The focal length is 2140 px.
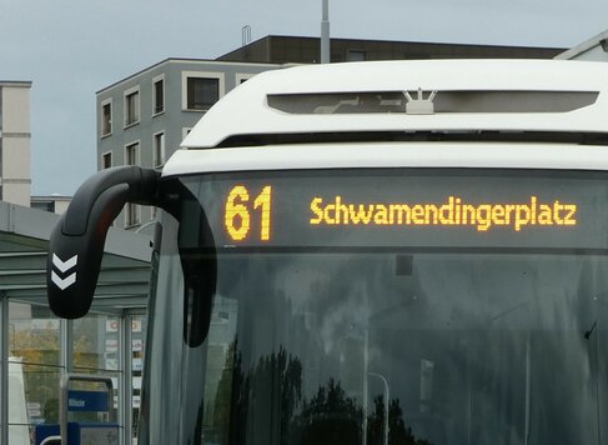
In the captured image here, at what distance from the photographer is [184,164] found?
938 cm

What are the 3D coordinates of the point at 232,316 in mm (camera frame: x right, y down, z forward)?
(-300, 397, 9025)

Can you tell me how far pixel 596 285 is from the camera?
8.83 m

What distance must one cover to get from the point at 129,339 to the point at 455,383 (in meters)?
8.54

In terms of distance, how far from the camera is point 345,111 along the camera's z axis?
31.2ft

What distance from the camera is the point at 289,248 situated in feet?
29.8

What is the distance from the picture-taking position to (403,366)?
883 cm

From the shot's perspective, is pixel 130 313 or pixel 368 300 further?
pixel 130 313

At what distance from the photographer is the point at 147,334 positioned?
9.20 meters

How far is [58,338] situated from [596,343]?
7466 mm

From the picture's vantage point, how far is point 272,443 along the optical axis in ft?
29.0

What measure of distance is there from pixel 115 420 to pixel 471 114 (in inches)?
304

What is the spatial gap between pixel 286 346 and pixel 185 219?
29.8 inches

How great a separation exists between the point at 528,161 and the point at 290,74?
1278 mm

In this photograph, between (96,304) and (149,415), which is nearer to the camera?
(149,415)

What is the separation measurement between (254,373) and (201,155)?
1.07m

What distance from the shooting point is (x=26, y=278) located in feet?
46.6

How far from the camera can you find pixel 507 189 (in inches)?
355

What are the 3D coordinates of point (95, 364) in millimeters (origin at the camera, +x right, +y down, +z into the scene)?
(-1587, 1078, 16292)

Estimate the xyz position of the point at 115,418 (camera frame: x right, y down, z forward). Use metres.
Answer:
(-1.45, 1.50, 16.44)
